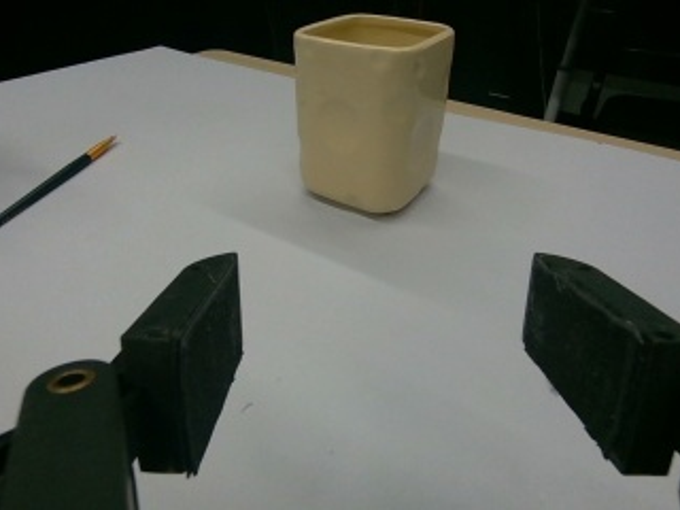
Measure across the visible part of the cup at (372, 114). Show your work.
True span ≈ 9.5 cm
Edge pixels: (298, 114), (443, 114)
Apparent span = 443 − 298 = 145 px
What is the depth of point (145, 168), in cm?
37.3
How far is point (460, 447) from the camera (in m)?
0.18
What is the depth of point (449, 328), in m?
0.24
